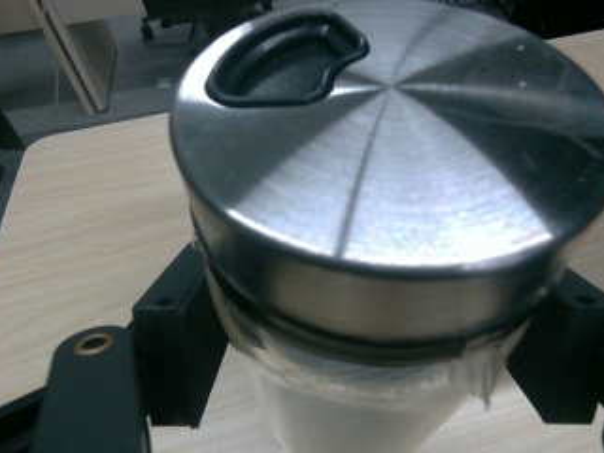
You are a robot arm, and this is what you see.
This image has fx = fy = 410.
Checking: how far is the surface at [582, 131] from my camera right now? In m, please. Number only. 0.055
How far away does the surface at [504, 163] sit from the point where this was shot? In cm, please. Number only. 5.2
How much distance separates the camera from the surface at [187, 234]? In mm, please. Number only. 317
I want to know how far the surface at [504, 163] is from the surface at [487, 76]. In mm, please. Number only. 18
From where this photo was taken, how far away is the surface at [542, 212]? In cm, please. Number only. 4.8
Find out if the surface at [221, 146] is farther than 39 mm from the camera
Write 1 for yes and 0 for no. 1
